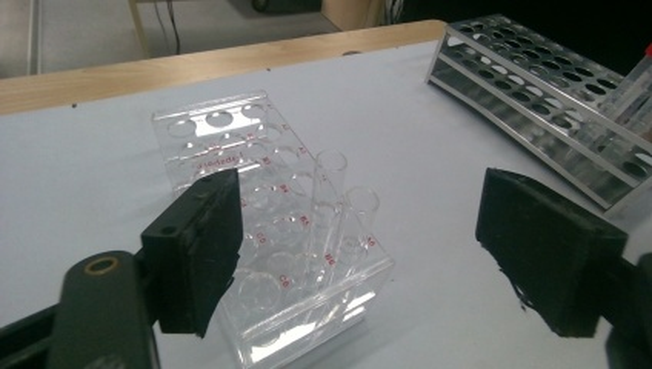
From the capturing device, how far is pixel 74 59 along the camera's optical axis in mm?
1533

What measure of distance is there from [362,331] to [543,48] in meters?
0.356

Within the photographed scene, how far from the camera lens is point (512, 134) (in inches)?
13.74

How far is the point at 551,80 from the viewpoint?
1.041 feet

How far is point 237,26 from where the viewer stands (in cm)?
194.4

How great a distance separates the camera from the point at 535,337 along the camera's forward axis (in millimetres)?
219

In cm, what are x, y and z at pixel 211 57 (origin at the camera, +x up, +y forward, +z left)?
(16.7, 43.7, 15.0)

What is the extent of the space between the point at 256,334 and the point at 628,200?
32.8 centimetres

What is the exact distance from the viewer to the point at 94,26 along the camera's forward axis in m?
1.755

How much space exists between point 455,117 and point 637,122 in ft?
0.505

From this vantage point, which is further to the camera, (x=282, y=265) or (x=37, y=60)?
(x=37, y=60)

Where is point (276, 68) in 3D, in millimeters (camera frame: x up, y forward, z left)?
(140, 400, 60)

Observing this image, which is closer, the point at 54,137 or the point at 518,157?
the point at 54,137

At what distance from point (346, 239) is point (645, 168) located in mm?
286

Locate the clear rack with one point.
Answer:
(268, 231)

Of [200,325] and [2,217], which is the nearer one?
[200,325]

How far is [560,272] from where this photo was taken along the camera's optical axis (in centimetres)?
7.2

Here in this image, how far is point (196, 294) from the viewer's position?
0.219 ft
